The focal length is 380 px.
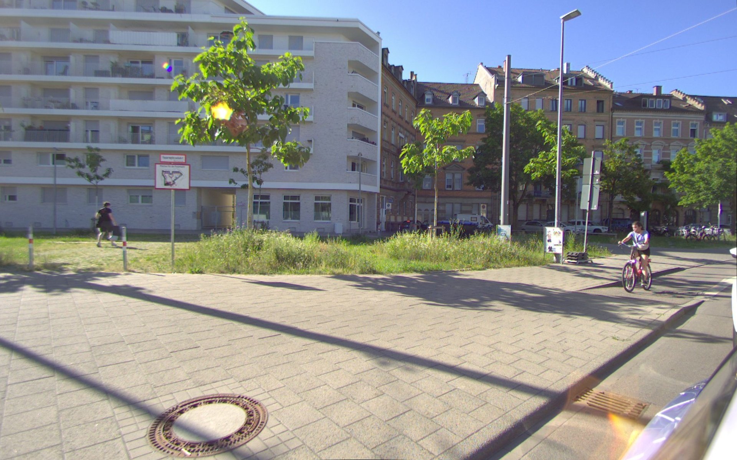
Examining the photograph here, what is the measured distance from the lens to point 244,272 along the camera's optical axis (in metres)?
8.63

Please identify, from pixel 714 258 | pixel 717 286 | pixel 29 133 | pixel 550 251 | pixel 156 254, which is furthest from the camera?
pixel 29 133

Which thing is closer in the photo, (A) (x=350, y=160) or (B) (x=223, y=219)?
(A) (x=350, y=160)

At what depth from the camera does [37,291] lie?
613 centimetres

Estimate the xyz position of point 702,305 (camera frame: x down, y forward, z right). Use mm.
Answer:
(1516, 7535, 6694)

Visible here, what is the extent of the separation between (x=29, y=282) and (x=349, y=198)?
2912cm

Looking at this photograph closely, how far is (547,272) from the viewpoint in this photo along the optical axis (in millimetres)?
10526

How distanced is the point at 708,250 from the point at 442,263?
19.5 metres

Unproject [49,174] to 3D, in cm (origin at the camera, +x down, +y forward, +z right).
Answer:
(-435, 3343, -2758)

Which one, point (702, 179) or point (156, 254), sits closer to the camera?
point (156, 254)

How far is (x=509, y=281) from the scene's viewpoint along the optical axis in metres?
8.82

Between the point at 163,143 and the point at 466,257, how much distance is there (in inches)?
1229

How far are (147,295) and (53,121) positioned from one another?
3834 cm

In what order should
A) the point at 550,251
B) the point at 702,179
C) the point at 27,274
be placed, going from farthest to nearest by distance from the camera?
the point at 702,179, the point at 550,251, the point at 27,274

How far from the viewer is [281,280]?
7.75 metres

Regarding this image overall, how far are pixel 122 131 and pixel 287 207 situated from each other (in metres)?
15.8

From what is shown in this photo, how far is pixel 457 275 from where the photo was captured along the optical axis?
30.8 feet

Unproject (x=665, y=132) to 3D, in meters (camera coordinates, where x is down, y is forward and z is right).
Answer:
(-11.97, 51.06, 40.47)

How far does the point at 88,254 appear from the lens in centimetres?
1154

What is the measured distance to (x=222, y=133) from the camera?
31.6 feet

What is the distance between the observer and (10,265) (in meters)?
8.87

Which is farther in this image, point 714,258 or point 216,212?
point 216,212

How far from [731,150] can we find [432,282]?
40.8m
